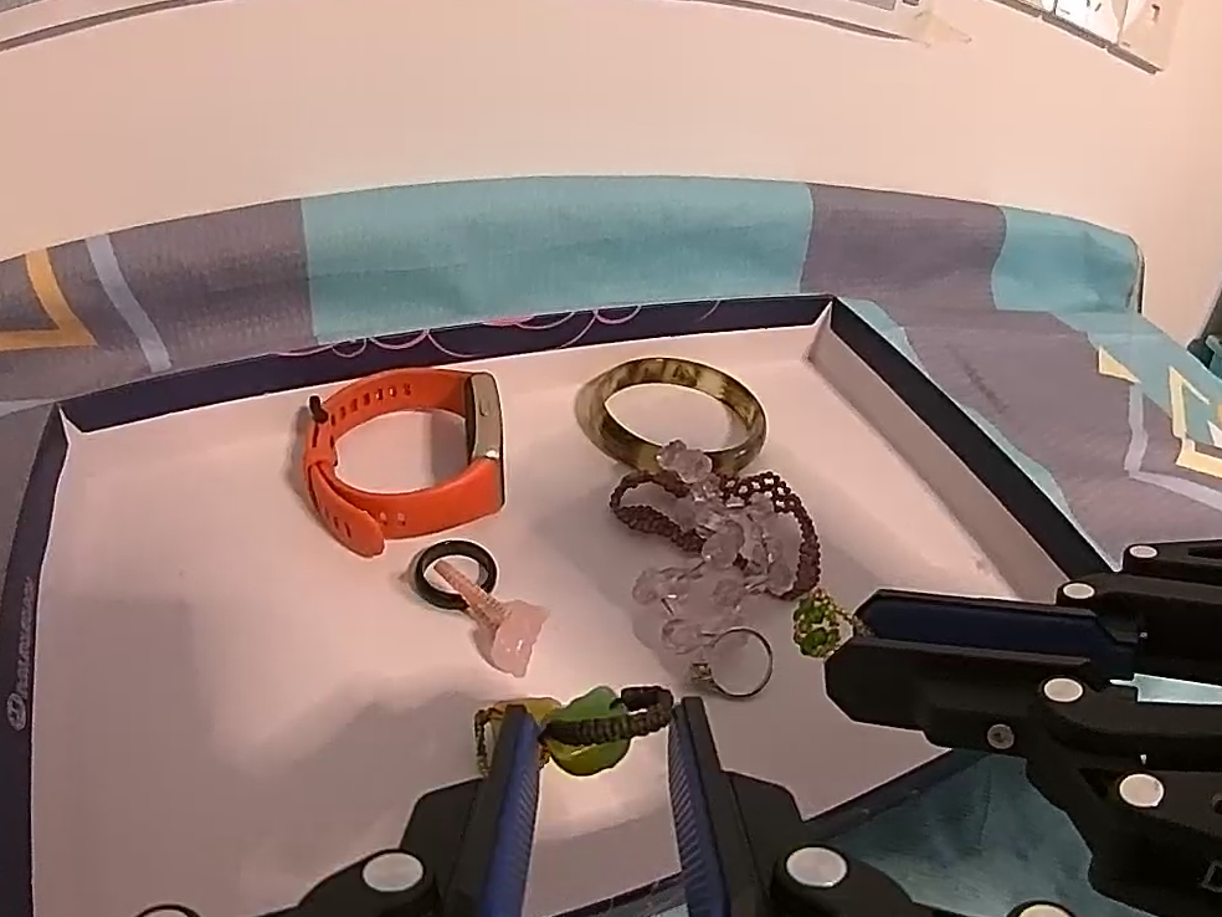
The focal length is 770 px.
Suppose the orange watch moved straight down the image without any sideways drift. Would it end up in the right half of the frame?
no
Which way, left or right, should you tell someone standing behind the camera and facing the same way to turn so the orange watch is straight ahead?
left
